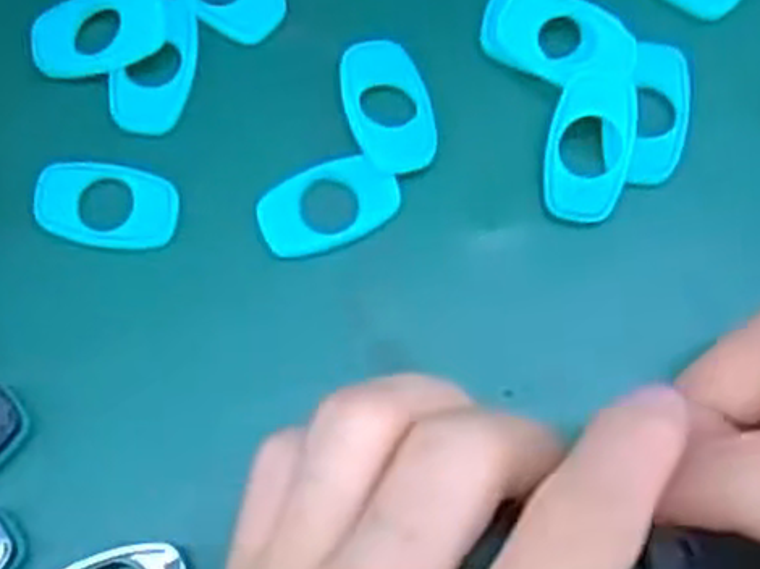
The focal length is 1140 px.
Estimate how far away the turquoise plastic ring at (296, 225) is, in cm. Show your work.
Opposite edges: (260, 234), (398, 181)
Actual span ~ 3.4 cm
Apparent span = sqrt((398 - 260)**2 + (234 - 181)**2) = 148 px
Distance from the camera = focal length * actual span / apparent span = 1140 * 3.4 / 148 = 26.2 cm
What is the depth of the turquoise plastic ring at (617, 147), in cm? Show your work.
Opposite edges: (608, 70), (570, 223)
Actual span ~ 3.6 cm
Apparent span = sqrt((608 - 570)**2 + (223 - 70)**2) = 158 px
Distance from the camera = focal length * actual span / apparent span = 1140 * 3.6 / 158 = 26.0 cm
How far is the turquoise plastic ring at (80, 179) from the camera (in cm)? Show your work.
Opposite edges: (32, 200), (179, 213)
Actual span ~ 3.4 cm
Apparent span = sqrt((179 - 32)**2 + (213 - 200)**2) = 148 px
Distance from the camera = focal length * actual span / apparent span = 1140 * 3.4 / 148 = 26.2 cm
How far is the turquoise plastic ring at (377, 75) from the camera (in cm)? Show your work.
Opposite edges: (365, 41), (410, 174)
Actual span ~ 3.2 cm
Apparent span = sqrt((410 - 365)**2 + (174 - 41)**2) = 140 px
Distance from the camera = focal length * actual span / apparent span = 1140 * 3.2 / 140 = 26.1 cm
